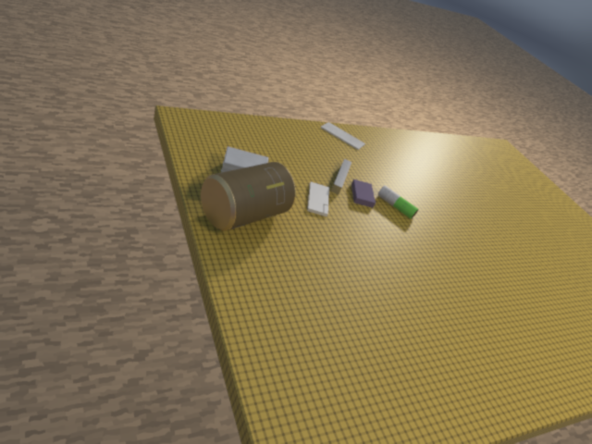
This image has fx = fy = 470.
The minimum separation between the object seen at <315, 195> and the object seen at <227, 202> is 4.9 centimeters.
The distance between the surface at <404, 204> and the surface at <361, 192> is 7.5 centimeters.
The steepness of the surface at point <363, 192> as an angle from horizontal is 0 deg.
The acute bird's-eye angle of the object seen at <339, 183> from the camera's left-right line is 74 deg.
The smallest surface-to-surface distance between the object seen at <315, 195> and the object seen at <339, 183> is 0.5 centimeters.
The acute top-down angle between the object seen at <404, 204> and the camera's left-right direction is 40 deg.
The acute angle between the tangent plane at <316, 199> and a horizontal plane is 0 deg.
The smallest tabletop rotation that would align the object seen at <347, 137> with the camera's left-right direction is 32 deg.
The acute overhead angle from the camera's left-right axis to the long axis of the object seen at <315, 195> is 86 deg.
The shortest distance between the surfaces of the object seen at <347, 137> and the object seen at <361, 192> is 12.4 centimeters.
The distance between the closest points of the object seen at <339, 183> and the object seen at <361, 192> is 1.3 centimeters.
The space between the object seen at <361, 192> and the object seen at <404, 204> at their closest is 1.0 centimeters.
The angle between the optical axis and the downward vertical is 52 deg.
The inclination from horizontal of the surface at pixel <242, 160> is 0 deg.
